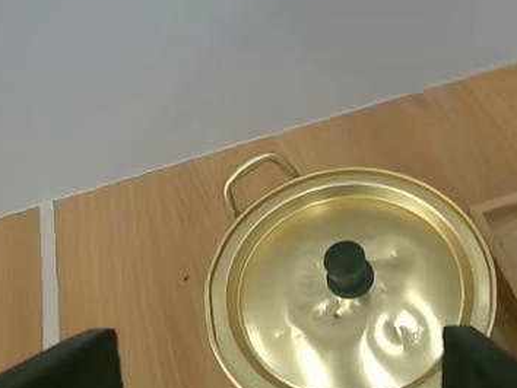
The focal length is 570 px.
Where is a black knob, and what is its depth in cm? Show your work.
Location: (349, 267)
Endpoints: (349, 241), (349, 298)
Span in the image = 298 - 241 = 57 px
True span ≈ 3.4 cm
Depth = focal length · true span / span in the image = 570 · 3.4 / 57 = 34.0 cm
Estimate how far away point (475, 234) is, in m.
0.344
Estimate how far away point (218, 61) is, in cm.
43.2
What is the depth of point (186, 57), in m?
0.420
